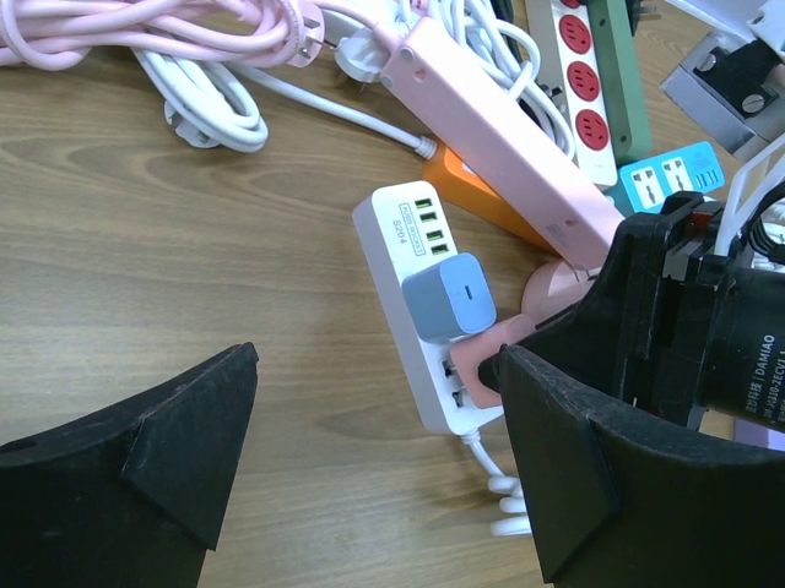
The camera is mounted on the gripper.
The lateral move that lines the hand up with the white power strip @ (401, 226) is 10 mm right.
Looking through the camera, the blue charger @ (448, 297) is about 249 mm away.
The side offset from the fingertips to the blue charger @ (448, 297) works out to 33 mm right.
